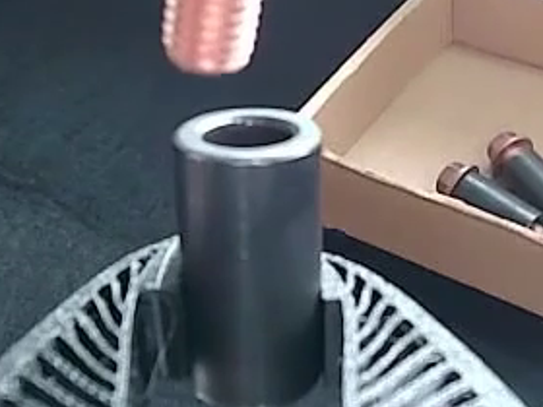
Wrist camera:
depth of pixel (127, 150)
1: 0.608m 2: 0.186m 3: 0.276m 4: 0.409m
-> 4: 0.409m
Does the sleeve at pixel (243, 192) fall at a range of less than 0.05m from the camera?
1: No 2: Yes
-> 1: No
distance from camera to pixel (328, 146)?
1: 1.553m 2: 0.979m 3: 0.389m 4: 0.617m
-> 3: 0.389m
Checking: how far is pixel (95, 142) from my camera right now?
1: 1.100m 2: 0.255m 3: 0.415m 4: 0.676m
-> 3: 0.415m
